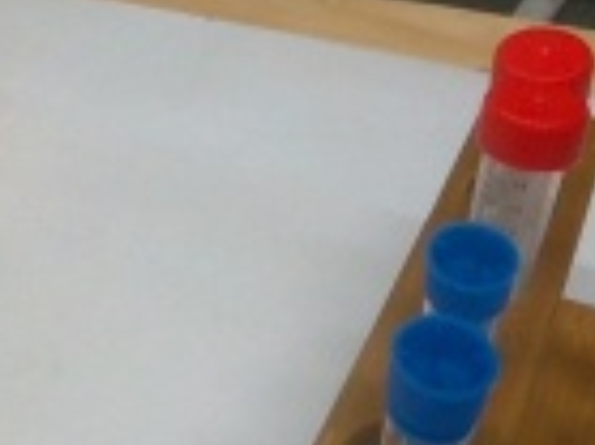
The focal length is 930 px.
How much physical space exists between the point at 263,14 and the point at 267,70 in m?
0.101

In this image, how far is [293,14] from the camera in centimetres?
54.6

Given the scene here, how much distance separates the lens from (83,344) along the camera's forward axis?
31.8 cm

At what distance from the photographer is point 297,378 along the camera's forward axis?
30.8 cm

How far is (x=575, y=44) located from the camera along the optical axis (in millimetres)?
212

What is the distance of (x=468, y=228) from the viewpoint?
0.177 m

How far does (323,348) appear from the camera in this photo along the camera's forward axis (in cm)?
31.8

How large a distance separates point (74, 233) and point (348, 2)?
0.870 feet

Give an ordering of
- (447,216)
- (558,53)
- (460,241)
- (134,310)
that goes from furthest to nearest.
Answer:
(134,310) > (447,216) > (558,53) > (460,241)

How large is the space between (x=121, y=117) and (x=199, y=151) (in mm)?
47

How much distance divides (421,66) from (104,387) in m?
0.238

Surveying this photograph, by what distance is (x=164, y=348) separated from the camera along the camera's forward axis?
0.317 meters

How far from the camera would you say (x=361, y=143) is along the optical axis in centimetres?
41.0

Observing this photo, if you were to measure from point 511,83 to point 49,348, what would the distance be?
18.9 centimetres

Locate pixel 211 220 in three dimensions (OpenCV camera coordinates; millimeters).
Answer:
(-35, -1, 371)

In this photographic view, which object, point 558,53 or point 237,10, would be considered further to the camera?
point 237,10

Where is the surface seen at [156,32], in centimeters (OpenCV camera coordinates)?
(-7.7, -10.3, 49.1)

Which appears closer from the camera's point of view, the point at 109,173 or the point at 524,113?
the point at 524,113

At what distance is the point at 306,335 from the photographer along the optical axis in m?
0.323

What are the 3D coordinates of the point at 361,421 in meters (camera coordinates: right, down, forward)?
(0.012, 0.039, 0.189)

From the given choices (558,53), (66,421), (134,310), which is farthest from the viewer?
(134,310)

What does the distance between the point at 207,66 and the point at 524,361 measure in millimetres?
297

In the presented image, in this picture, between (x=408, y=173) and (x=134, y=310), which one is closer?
(x=134, y=310)
